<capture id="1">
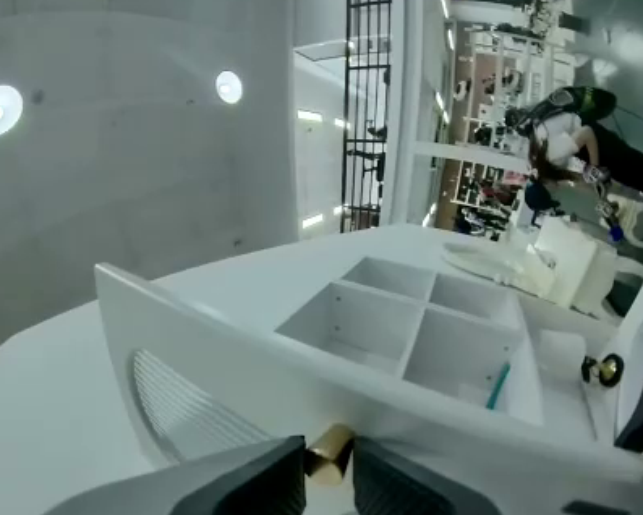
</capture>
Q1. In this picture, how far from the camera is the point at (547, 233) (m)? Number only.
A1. 1.5

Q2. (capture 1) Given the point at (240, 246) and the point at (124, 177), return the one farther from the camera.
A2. point at (240, 246)

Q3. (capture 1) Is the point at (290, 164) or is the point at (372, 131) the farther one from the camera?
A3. point at (290, 164)

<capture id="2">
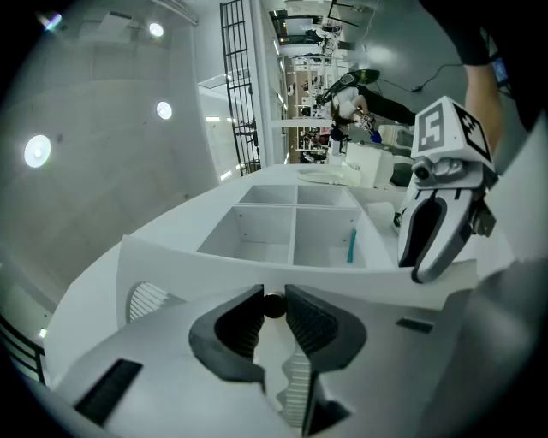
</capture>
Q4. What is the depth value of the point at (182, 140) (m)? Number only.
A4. 3.8

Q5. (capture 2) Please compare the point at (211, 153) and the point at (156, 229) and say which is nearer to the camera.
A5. point at (156, 229)

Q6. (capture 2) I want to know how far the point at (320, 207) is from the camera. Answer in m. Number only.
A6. 0.6

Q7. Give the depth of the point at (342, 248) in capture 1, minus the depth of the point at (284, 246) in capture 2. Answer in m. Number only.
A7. 1.2

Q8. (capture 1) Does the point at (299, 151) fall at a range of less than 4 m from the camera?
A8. No

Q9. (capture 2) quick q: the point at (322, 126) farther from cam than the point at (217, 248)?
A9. Yes

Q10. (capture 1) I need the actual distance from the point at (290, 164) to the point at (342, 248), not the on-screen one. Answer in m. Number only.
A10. 4.5

